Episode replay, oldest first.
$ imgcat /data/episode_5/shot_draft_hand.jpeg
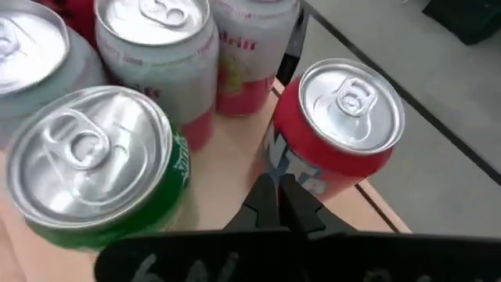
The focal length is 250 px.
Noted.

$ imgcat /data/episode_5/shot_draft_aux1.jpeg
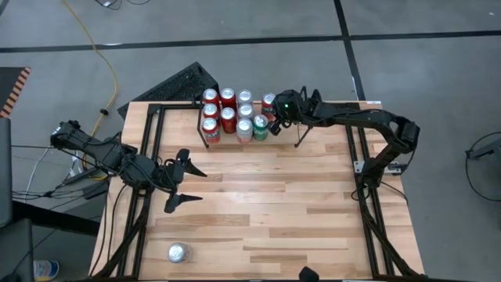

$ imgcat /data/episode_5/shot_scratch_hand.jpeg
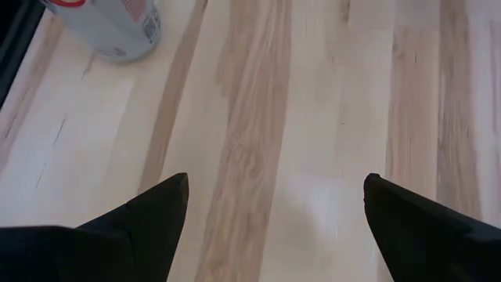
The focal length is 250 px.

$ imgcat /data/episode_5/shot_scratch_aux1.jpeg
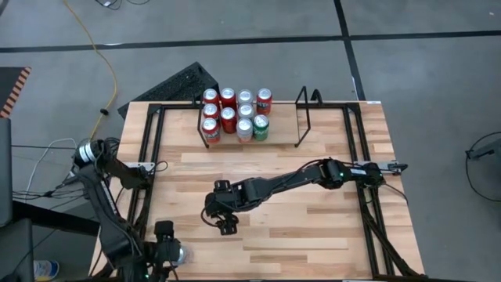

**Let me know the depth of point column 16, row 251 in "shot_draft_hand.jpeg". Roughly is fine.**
About 21 centimetres

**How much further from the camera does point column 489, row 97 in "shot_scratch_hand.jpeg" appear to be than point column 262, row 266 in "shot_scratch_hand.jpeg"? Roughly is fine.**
About 4 centimetres

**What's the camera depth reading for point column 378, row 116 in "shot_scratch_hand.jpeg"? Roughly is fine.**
About 21 centimetres

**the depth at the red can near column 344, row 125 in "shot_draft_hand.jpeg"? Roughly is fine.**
About 13 centimetres

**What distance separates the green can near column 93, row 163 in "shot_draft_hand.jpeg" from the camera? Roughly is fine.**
About 9 centimetres

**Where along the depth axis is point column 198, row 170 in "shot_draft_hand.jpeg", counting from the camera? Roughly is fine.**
About 23 centimetres

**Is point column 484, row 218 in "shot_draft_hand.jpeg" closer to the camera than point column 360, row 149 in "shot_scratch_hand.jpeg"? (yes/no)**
No

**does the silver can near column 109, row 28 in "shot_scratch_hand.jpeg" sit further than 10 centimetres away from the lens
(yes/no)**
Yes

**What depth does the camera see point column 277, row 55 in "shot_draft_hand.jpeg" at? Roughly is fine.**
About 19 centimetres

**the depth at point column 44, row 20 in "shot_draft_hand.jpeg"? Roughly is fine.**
About 12 centimetres

